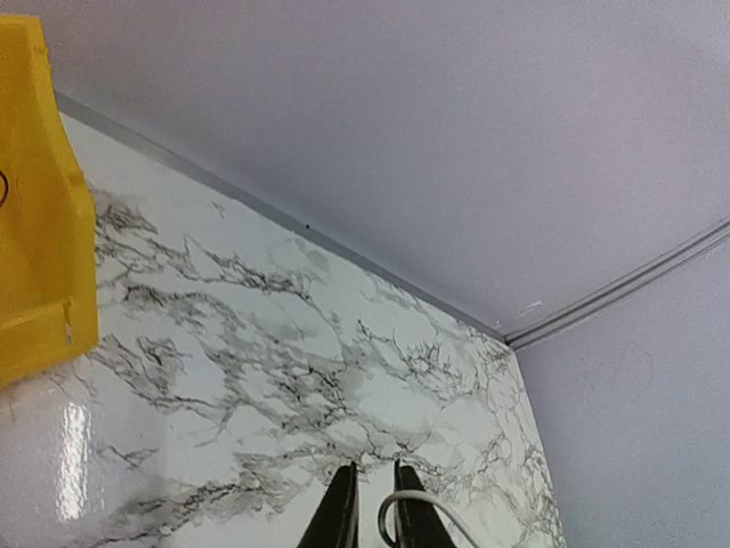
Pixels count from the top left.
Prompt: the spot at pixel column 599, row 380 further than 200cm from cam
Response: no

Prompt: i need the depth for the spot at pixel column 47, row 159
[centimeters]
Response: Somewhere near 11.8cm.

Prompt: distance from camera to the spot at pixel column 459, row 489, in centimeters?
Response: I'd say 35.6cm.

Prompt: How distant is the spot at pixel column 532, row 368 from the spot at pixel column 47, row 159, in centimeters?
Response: Around 79.7cm.

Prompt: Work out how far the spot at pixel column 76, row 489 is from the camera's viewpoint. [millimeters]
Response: It's roughly 125mm from the lens.

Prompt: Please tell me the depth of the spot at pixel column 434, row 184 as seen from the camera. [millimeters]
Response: Somewhere near 375mm.

